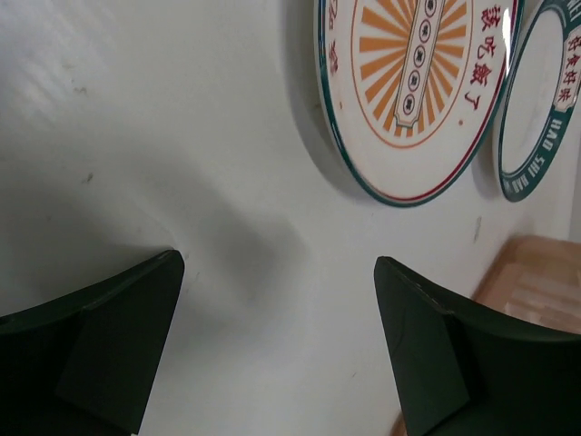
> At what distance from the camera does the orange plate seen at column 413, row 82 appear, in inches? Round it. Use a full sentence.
The estimated depth of the orange plate seen at column 413, row 82 from the camera is 9 inches.
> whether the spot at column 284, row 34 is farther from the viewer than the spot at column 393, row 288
Yep.
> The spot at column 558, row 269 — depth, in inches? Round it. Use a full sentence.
In camera coordinates, the spot at column 558, row 269 has a depth of 16 inches.
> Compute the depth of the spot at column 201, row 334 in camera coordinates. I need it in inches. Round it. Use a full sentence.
The camera is separated from the spot at column 201, row 334 by 7 inches.
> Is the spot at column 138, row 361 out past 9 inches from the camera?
Nope.
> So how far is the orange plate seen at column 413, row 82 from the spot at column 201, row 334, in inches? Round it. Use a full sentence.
The spot at column 201, row 334 lies at a distance from the orange plate seen at column 413, row 82 of about 7 inches.
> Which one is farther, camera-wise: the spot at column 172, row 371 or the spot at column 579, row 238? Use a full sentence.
Of the spot at column 172, row 371 and the spot at column 579, row 238, the one sitting further away is the spot at column 579, row 238.
